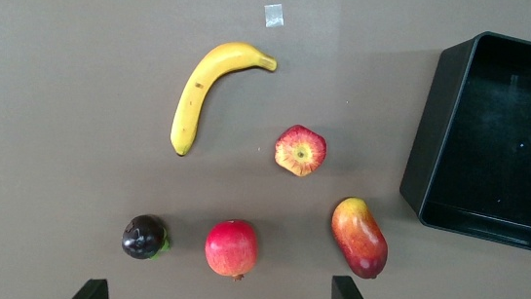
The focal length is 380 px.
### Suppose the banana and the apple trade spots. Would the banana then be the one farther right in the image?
Yes.

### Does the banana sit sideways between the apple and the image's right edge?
No.

